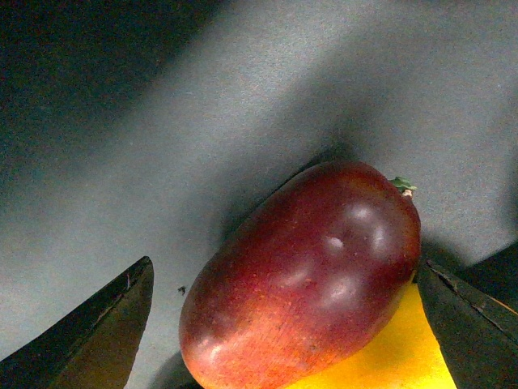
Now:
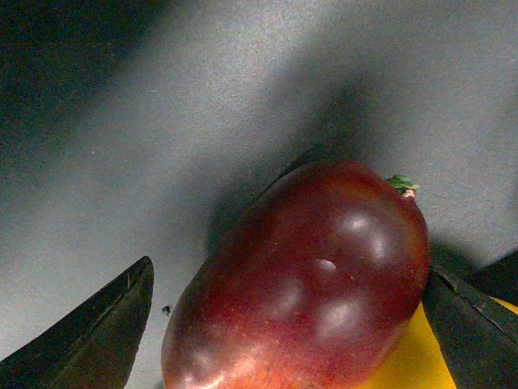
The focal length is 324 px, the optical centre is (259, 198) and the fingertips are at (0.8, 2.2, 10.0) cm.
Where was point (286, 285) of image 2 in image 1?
[301, 257]
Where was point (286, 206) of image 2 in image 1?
[305, 193]
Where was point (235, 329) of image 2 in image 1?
[255, 291]
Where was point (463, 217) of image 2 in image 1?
[453, 219]
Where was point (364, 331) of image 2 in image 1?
[362, 300]
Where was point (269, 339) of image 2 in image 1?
[283, 302]
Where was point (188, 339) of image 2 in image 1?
[210, 302]
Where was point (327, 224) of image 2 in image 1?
[338, 209]
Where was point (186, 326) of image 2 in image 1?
[210, 290]
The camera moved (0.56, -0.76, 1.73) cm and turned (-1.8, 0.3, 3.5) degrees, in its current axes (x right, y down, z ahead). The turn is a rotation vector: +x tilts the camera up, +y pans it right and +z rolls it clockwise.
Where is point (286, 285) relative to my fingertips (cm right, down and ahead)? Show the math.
In image 1: (301, 257)
Lens distortion: small
Without the rotation = (301, 257) rotated by (1.8, -0.3, -3.5) degrees = (302, 244)
Shift in y = 244 − 285 = -41 px
Pixels from centre = 244 − 198 = 46 px
Depth = (focal length × move down − pixels from centre × move ahead) / shift = (324 × (-0.76) − 46 × 1.73) / (-41) = (-246.24 − 79.58) / (-41) = -325.82 / (-41) = 7.9 cm
Right of the camera = (x − centre x) × depth / focal length = (286 − 259) × 7.9 / 324 = 0.7 cm
Down from the camera = (y − centre y) × depth / focal length = (285 − 198) × 7.9 / 324 = 2.1 cm
Offset = (right, down, depth) − fingertips = (0.7, 2.1, 7.9) − (0.8, 2.2, 10.0) = (-0.1, -0.1, -2.1) cm
Would the fingertips close on that exact spot? maybe
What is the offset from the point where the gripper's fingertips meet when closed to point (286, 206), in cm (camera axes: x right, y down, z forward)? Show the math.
In image 1: (305, 193)
Lens distortion: small
Without the rotation = (305, 193) rotated by (1.8, -0.3, -3.5) degrees = (303, 180)
Shift in y = 180 − 206 = -26 px
Pixels from centre = 180 − 198 = -18 px
Depth = (focal length × move down − pixels from centre × move ahead) / shift = (324 × (-0.76) − (-18) × 1.73) / (-26) = (-246.24 − (-31.14)) / (-26) = -215.1 / (-26) = 8.3 cm
Right of the camera = (x − centre x) × depth / focal length = (286 − 259) × 8.3 / 324 = 0.7 cm
Down from the camera = (y − centre y) × depth / focal length = (206 − 198) × 8.3 / 324 = 0.2 cm
Offset = (right, down, depth) − fingertips = (0.7, 0.2, 8.3) − (0.8, 2.2, 10.0) = (-0.1, -2.0, -1.7) cm
Would the fingertips close on that exact spot? no
